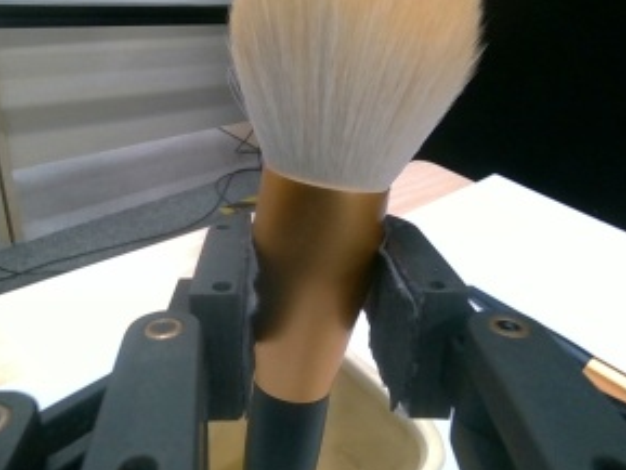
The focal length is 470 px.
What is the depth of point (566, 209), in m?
0.532
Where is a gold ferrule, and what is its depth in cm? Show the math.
Pixel: (317, 228)
Opposite edges: (286, 398), (325, 190)
Size in pixels = √((325 - 286)² + (398 - 190)²) = 212 px
Actual size ≈ 4.1 cm
Depth = focal length · actual size / size in pixels = 470 · 4.1 / 212 = 9.1 cm
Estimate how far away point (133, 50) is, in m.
1.376
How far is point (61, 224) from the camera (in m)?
1.519
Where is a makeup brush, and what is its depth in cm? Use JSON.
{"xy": [354, 33], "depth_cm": 6.0}
